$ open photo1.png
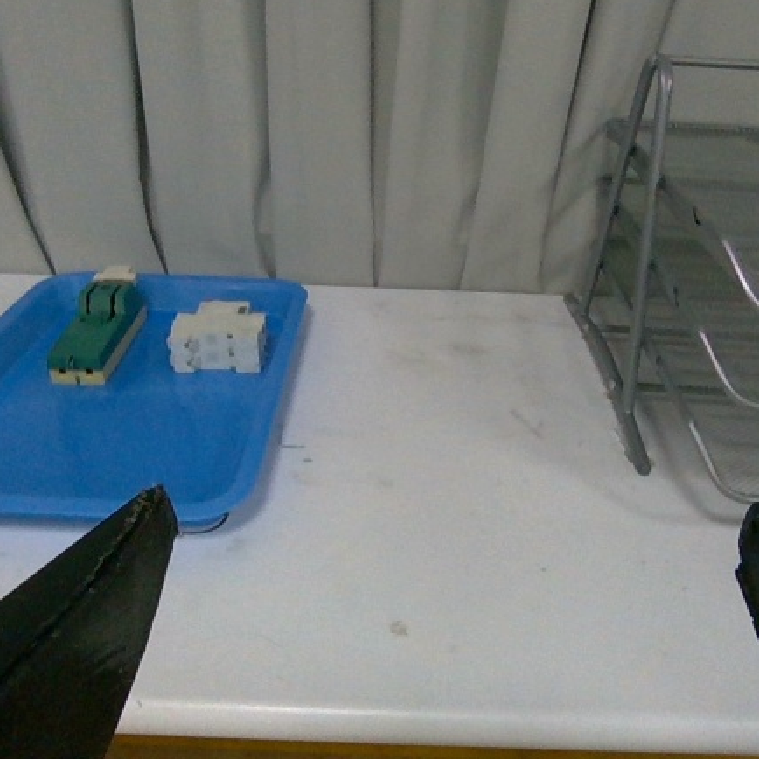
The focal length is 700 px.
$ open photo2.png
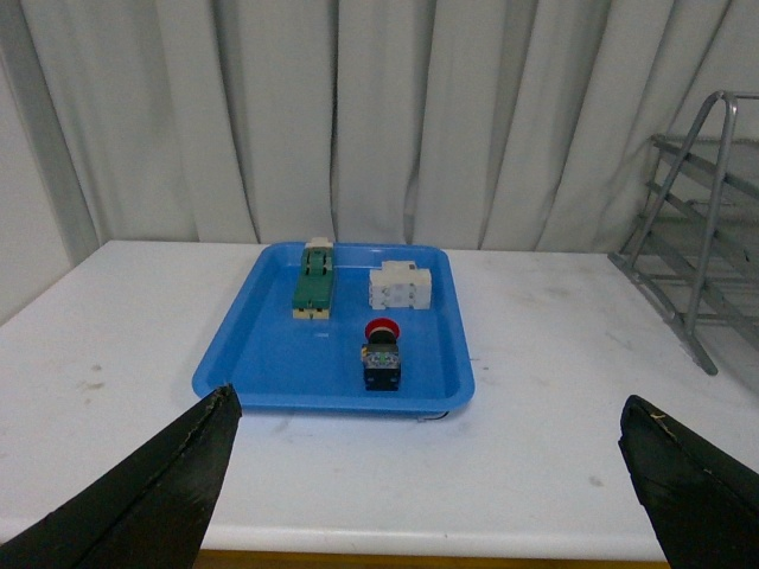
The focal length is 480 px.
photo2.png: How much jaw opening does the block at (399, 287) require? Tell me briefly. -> I'd say 75 millimetres.
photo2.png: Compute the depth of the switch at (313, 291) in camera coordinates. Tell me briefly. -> I'd estimate 572 millimetres.
